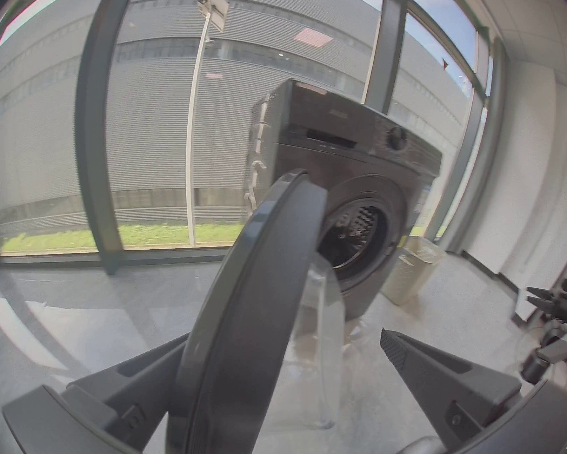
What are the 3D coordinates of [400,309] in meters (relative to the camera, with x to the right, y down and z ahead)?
(0.706, 0.488, 0.905)

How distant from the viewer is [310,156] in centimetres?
34.8

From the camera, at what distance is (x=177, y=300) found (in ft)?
2.479

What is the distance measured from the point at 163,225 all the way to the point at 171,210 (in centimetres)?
10.6

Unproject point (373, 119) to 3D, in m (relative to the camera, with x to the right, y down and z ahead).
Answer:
(0.196, -0.242, 0.348)

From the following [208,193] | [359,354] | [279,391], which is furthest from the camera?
[208,193]

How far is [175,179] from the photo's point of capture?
2.802ft

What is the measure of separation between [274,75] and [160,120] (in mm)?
581

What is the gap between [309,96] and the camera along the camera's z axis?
29.2 centimetres

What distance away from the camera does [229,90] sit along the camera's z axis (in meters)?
0.736

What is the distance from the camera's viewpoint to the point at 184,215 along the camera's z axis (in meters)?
0.948

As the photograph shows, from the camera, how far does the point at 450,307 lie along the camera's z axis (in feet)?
3.072

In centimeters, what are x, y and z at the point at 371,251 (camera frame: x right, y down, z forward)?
(32.5, 8.7, 62.9)

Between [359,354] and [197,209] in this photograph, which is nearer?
[359,354]

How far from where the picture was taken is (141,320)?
2.003 feet

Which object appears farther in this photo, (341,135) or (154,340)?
(154,340)

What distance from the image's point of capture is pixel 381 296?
3.243 ft

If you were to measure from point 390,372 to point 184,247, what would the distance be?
49.40 inches

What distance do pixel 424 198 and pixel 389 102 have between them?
692 millimetres

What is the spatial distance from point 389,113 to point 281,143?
106.7cm

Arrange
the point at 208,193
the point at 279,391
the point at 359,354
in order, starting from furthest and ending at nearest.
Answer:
the point at 208,193 → the point at 359,354 → the point at 279,391

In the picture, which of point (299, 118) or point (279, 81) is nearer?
point (299, 118)

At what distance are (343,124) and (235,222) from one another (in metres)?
0.858
